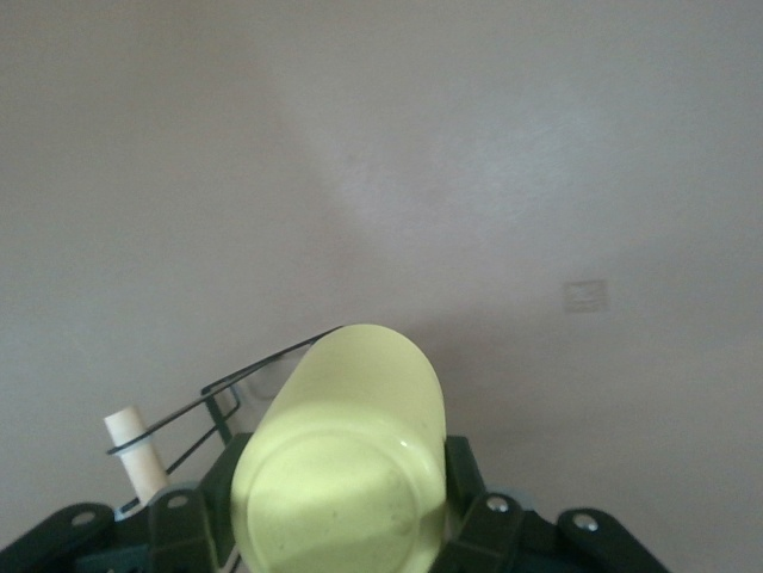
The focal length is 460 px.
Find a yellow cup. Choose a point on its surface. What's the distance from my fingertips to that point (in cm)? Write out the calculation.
Where the fingertips would meet: pixel (354, 456), depth ≈ 16.4 cm
Yellow cup: pixel (337, 492), depth ≈ 11.2 cm
Forward = object depth − fingertip depth = 11.2 − 16.4 = -5.2 cm
Right of the fingertips ≈ -0.1 cm
Down from the fingertips ≈ -1.0 cm
Distance = √(forward² + right² + down²) = √((-5.2)² + (-0.1)² + (-1.0)²) = 5.3 cm
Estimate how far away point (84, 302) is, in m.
0.398
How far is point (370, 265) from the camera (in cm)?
35.6
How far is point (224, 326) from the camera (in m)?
0.378
